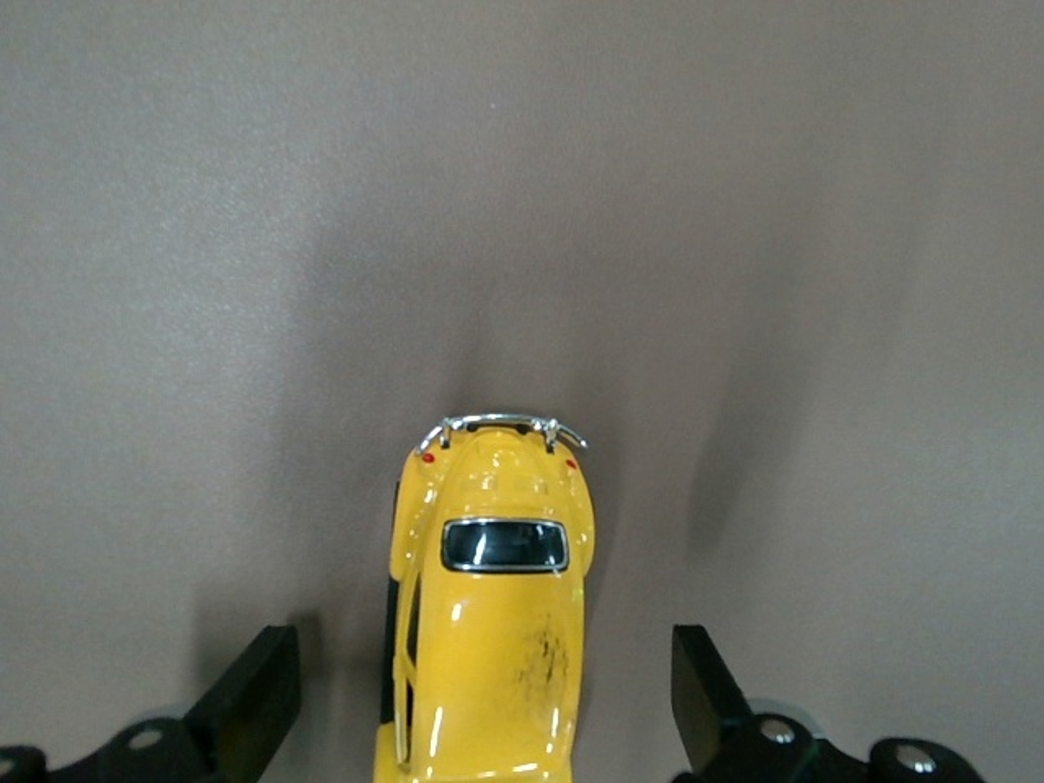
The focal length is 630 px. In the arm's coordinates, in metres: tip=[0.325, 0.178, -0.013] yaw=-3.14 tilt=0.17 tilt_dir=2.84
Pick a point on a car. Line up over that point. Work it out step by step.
Car: at (490, 622)
Where the gripper would land: (487, 637)
Error right in the image ≈ -0.003 m
Error up in the image ≈ 0.027 m
Image right, in the arm's axes = (cos(yaw), sin(yaw)) = (cos(-3.14), sin(-3.14)) = (-1.000, -0.002)
Image up, in the arm's axes = (-sin(yaw), cos(yaw)) = (0.002, -1.000)
Move = error right × image right + error up × image up = -0.003 × (-1.000, -0.002) + 0.027 × (0.002, -1.000) = (0.003, -0.027) m
Goal = tip + move = (0.325, 0.178) + (0.003, -0.027) = (0.328, 0.151) m
Length of the move = √(0.003² + (-0.027)²) = 0.027 m
Lined up before the move (within 0.02 m)? 0.027 ≥ 0.02, so no
